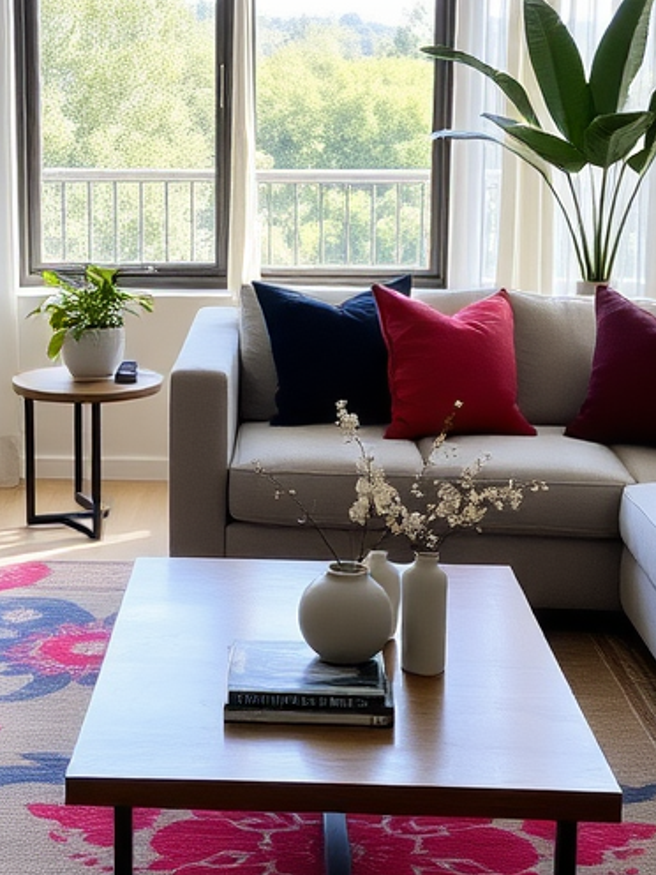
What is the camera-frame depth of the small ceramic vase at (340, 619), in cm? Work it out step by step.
Edges: (346, 560), (346, 665)
Physical size parallel to the image plane: about 17.9 cm
Apparent size = 665 - 560 = 105 px
Focal length: about 1740 px
Distance from the camera = focal length * physical size / apparent size = 1740 * 17.9 / 105 = 296.6 cm
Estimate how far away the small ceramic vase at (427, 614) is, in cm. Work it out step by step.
Edges: (427, 551), (425, 676)
Physical size parallel to the image plane: about 22.1 cm
Apparent size = sqrt((427 - 425)^2 + (676 - 551)^2) = 125 px
Distance from the camera = focal length * physical size / apparent size = 1740 * 22.1 / 125 = 307.6 cm
